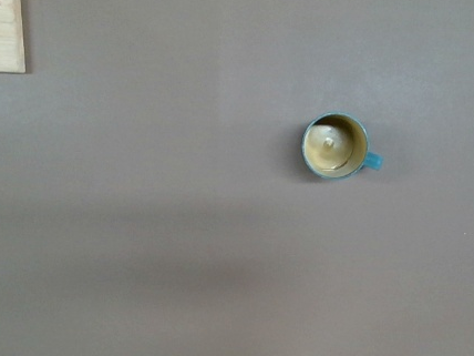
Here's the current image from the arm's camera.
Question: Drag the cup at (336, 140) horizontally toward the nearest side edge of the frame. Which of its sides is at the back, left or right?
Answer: Left

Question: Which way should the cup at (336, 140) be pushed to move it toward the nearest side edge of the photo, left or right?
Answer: Right

